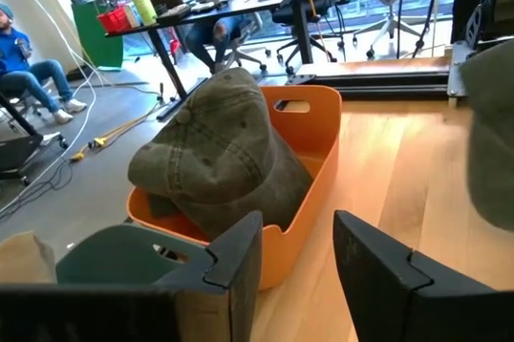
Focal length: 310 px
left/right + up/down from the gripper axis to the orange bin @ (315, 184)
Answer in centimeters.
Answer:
Right: 4.8 cm, down: 8.2 cm.
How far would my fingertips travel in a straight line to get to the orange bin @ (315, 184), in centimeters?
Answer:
25.9 cm.
